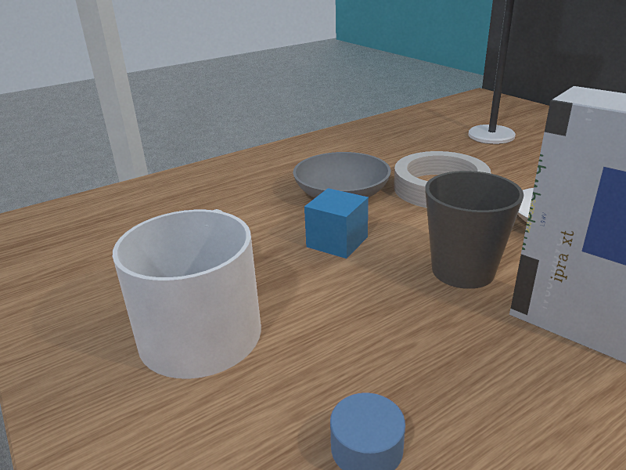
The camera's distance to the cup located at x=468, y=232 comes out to 15.6 in.
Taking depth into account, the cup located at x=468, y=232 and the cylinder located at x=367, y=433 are 7.0 in apart.
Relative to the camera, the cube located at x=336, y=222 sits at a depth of 18.3 in.
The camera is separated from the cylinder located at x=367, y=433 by 11.3 in.
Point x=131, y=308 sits 13.6 in from the camera.
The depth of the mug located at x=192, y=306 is 12.9 in.
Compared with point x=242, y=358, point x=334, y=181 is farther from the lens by 9.5 in.
